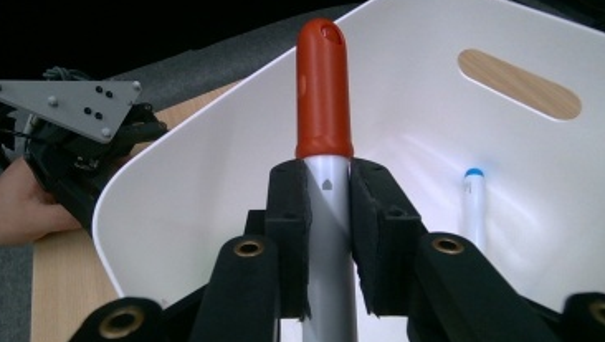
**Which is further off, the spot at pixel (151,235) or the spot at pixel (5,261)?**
the spot at pixel (5,261)

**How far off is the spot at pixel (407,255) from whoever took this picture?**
74 mm

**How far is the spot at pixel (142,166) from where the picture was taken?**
177 mm

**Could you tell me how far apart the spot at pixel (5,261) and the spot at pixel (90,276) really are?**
1045 mm

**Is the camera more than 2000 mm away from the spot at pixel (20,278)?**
nope

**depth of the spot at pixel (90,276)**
302 mm

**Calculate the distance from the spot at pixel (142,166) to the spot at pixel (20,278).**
1153 mm

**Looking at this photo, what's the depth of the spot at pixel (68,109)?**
225 mm

